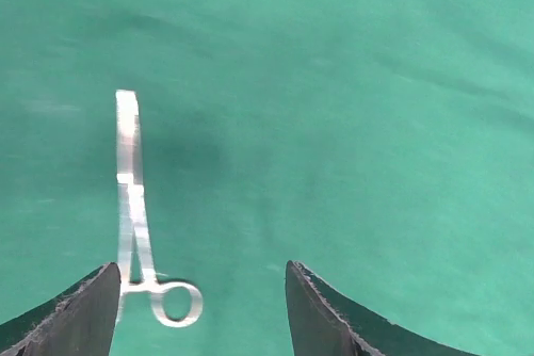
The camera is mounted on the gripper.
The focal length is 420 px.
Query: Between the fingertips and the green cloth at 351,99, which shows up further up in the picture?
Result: the green cloth at 351,99
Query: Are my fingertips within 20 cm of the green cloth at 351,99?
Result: yes
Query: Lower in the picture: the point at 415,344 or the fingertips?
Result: the point at 415,344
